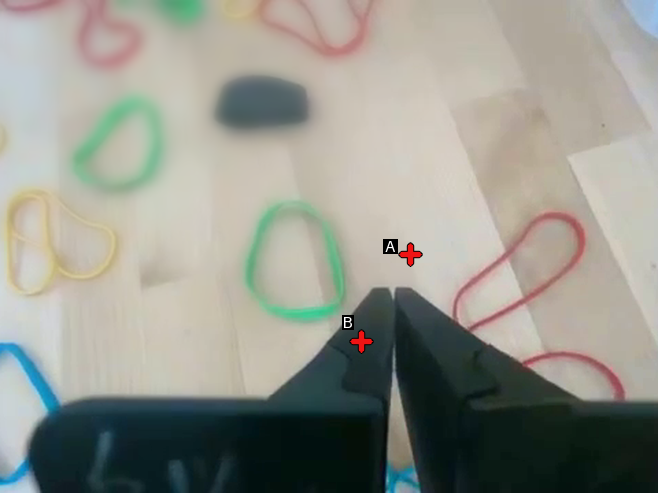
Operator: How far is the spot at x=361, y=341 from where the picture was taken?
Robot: 3.0 inches
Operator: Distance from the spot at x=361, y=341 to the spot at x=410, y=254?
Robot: 5.9 inches
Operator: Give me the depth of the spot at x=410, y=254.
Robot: 8.8 inches
